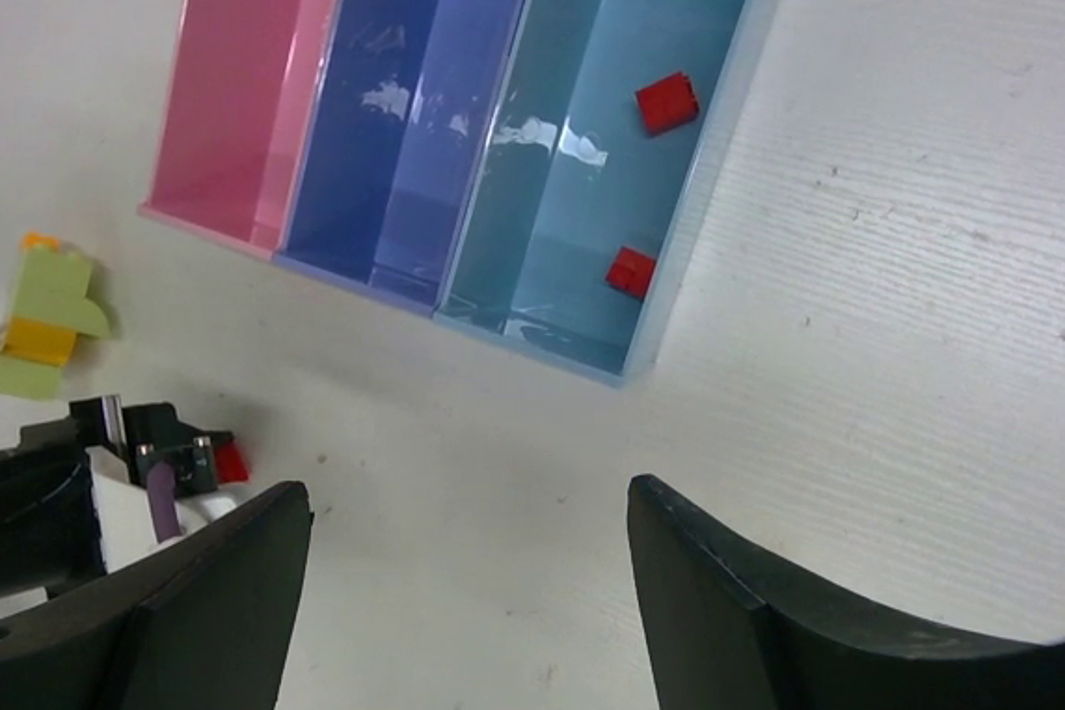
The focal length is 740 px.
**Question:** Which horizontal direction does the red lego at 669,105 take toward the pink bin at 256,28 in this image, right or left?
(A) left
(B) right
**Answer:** A

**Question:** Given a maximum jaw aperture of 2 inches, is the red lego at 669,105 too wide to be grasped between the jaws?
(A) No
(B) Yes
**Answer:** A

